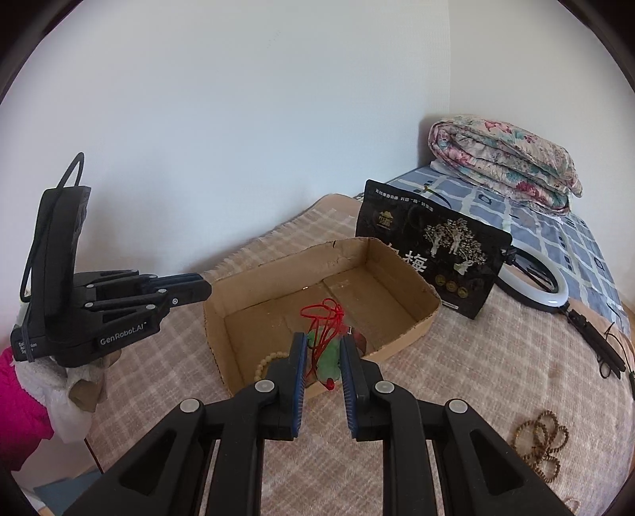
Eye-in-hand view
Of point (206,370) and point (366,480), nearest the camera position is point (366,480).
Of point (264,399) and point (507,383), the camera is closer to point (264,399).
Point (389,312) has a depth from the camera of 330 millimeters.
